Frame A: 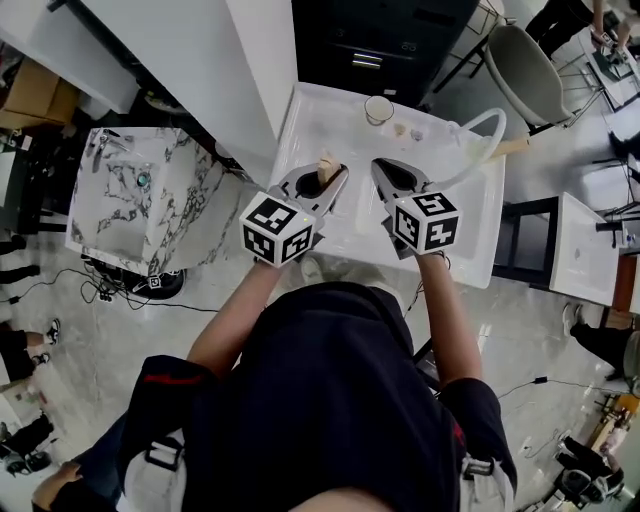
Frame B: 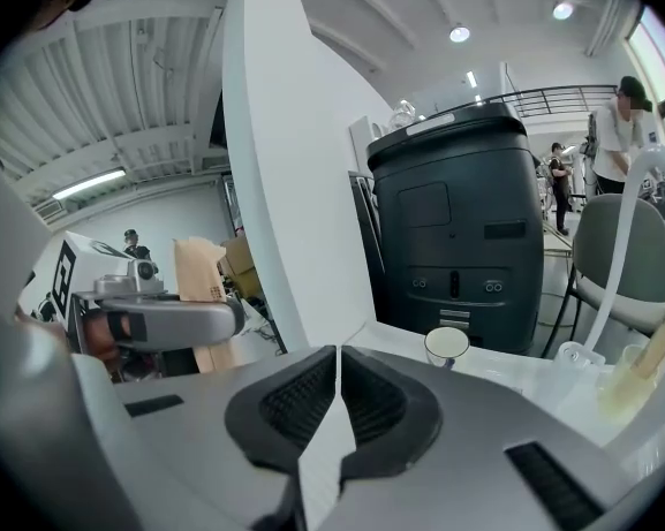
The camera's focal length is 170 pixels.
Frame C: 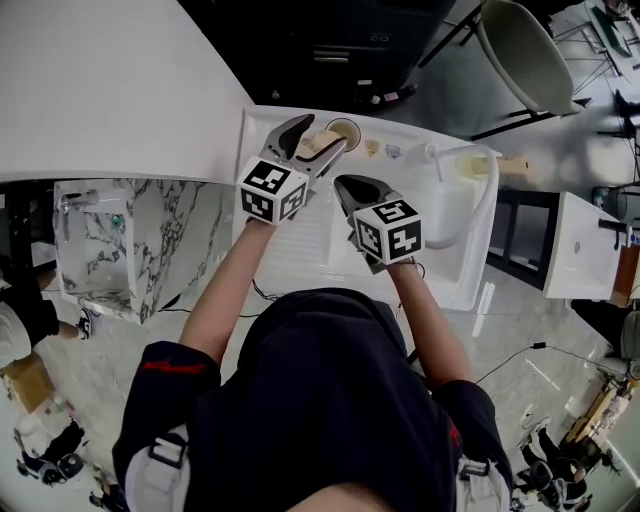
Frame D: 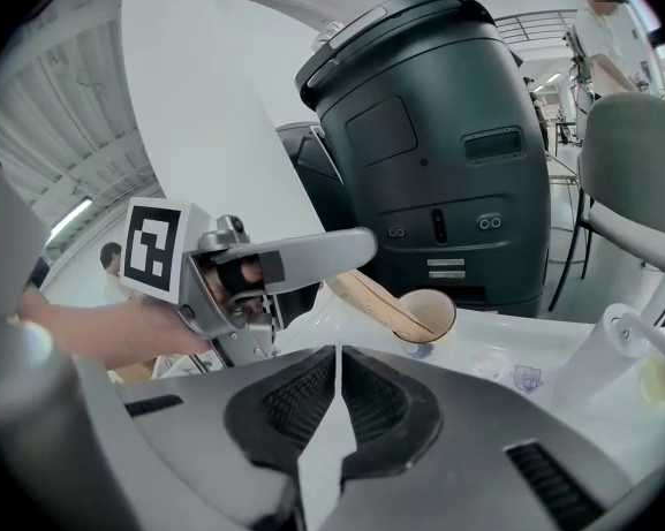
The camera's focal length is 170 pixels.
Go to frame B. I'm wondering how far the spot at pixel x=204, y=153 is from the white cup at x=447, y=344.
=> 333.3 cm
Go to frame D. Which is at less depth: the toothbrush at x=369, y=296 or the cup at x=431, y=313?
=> The toothbrush
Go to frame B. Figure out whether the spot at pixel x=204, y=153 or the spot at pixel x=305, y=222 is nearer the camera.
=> The spot at pixel x=305, y=222
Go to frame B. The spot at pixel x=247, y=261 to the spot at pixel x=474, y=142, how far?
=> 145.8 cm
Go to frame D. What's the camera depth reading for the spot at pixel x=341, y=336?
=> 31.6 cm
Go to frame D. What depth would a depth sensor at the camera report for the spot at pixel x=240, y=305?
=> 12.9 cm
